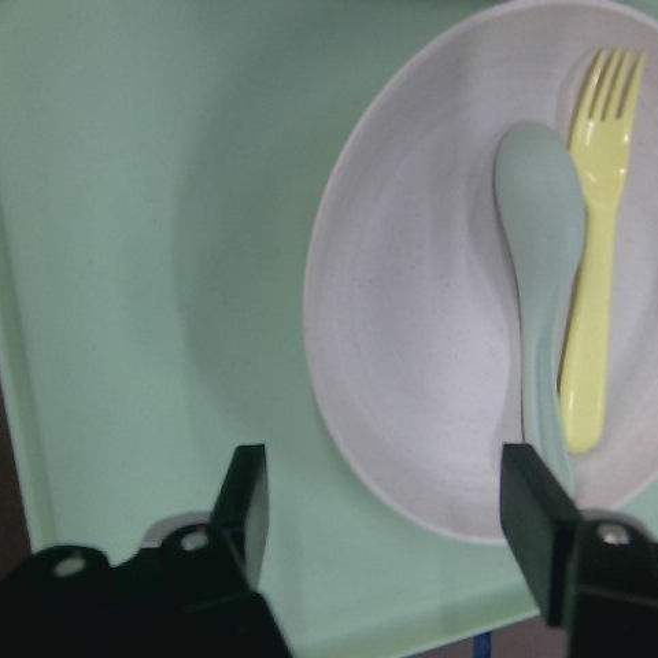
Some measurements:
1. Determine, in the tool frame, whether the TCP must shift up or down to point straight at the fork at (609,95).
Up.
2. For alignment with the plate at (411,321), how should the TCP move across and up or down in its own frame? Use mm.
14 mm right, 23 mm up.
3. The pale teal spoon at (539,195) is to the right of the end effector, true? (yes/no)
Yes.
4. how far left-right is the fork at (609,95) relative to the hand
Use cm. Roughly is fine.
9 cm right.
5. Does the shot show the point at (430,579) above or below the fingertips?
Below.
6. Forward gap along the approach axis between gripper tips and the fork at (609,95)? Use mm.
106 mm.
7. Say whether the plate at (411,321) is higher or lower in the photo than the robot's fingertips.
Higher.
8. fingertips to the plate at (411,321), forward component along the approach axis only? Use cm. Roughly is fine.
9 cm.
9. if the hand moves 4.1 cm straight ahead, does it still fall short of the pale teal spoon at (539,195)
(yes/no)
Yes.
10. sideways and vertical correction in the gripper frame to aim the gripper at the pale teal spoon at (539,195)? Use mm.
62 mm right, 69 mm up.
